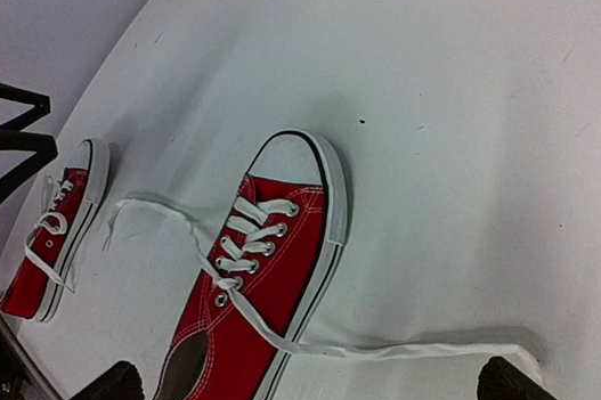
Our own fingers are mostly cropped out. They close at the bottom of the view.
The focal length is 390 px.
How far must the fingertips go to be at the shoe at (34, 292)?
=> 0.438 m
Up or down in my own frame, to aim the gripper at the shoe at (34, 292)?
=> down
